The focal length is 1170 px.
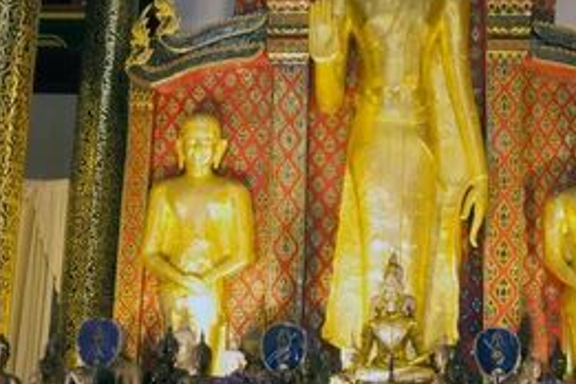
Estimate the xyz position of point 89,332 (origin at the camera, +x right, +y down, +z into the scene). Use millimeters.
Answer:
(-1306, 920, 7992)

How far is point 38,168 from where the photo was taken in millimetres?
15398

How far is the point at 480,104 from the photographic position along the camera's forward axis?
10337 mm

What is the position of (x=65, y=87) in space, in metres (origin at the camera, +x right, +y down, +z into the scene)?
(-2.88, -1.37, 15.41)

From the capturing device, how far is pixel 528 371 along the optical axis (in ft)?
26.6

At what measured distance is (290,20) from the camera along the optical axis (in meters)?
10.4

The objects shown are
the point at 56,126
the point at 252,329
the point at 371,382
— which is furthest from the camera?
the point at 56,126

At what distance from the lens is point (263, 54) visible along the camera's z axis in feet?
34.4

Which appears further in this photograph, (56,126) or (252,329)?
(56,126)

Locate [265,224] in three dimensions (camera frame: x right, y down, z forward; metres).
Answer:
(-0.18, 0.27, 10.16)

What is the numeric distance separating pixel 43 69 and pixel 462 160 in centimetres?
724

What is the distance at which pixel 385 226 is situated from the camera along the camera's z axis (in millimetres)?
9430

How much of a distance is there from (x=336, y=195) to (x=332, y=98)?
89 cm

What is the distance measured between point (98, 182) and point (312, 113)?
2034 millimetres

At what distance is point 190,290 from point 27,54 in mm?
2333

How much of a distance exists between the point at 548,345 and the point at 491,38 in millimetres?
2670

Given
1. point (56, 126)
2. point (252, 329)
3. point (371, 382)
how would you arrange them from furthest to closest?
1. point (56, 126)
2. point (252, 329)
3. point (371, 382)

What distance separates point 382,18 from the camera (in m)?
9.73

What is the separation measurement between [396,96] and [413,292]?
1628 mm

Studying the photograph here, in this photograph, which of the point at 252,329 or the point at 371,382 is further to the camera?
the point at 252,329

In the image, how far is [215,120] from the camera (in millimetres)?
10209

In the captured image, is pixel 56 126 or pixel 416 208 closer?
pixel 416 208

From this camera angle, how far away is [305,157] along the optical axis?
1029 cm
